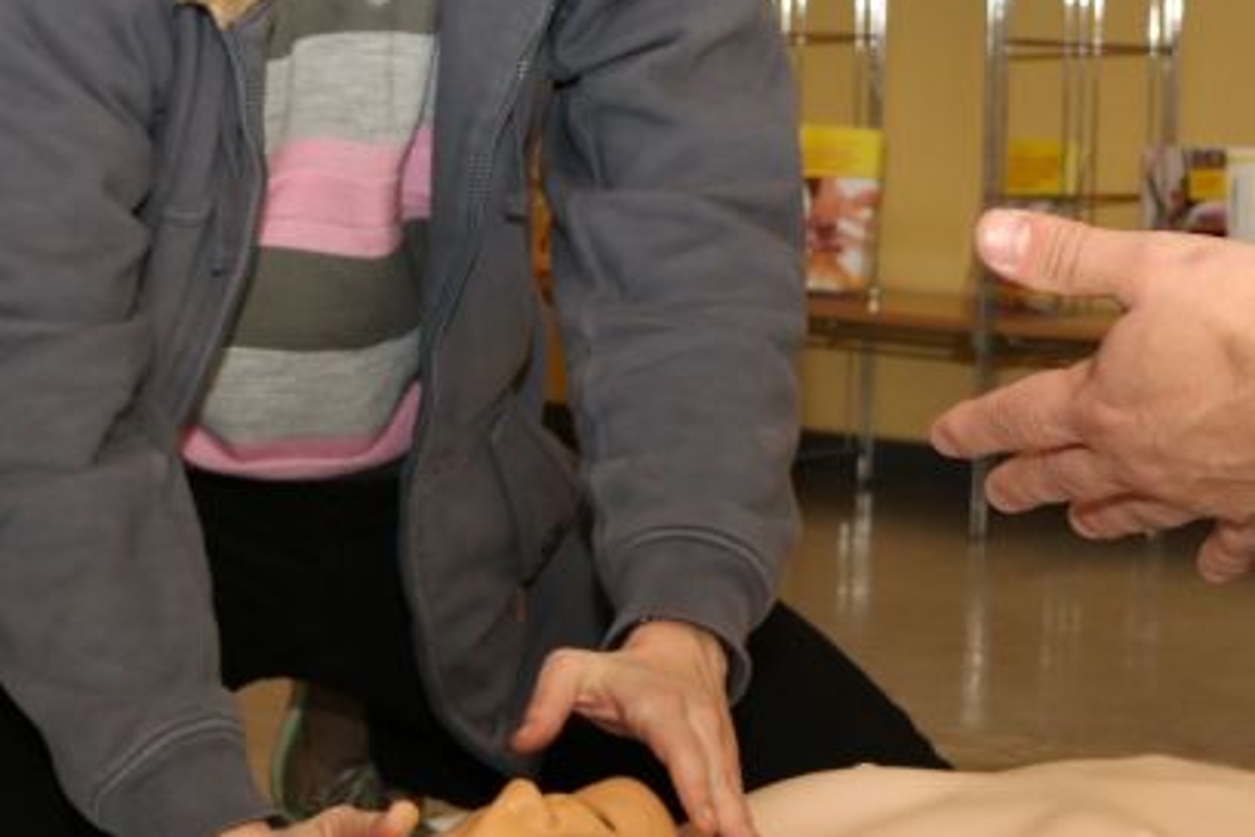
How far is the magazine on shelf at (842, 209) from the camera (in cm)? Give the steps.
Endpoints: (842, 125), (842, 295)
True size ≈ 25.1 cm
Size in pixels = 295 - 125 = 170 px
Focal length ≈ 3590 px
Depth = focal length * true size / size in pixels = 3590 * 25.1 / 170 = 530.1 cm
